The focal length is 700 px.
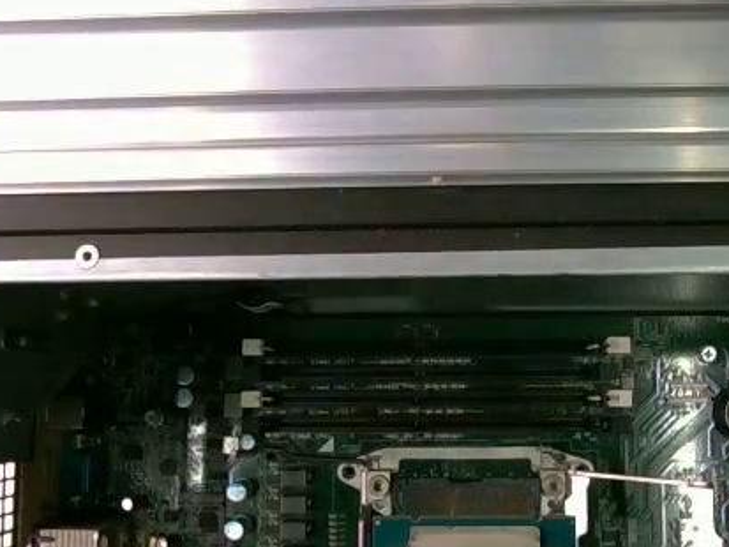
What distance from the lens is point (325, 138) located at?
1.073ft

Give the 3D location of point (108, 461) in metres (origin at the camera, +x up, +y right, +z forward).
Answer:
(-0.078, -0.106, 0.293)

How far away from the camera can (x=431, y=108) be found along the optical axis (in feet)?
1.060

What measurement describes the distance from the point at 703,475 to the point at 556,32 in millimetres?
205

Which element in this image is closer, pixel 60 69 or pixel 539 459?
pixel 539 459

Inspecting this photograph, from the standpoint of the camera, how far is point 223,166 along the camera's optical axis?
33.1cm

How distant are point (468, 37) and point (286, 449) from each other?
20.1 centimetres

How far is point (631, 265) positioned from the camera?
0.135 m

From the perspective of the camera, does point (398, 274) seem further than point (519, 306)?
No

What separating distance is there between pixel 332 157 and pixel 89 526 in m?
0.183

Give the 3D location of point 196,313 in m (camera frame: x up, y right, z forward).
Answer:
(-0.017, -0.069, 0.298)

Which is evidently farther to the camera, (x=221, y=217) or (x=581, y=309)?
(x=581, y=309)

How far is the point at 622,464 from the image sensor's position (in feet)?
0.875

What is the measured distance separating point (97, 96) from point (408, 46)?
14.7 centimetres

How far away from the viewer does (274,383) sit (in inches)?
11.23

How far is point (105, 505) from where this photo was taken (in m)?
0.288

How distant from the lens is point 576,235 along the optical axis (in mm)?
137

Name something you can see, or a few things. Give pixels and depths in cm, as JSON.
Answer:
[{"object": "motherboard", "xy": [129, 431], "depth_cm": 29.4}]
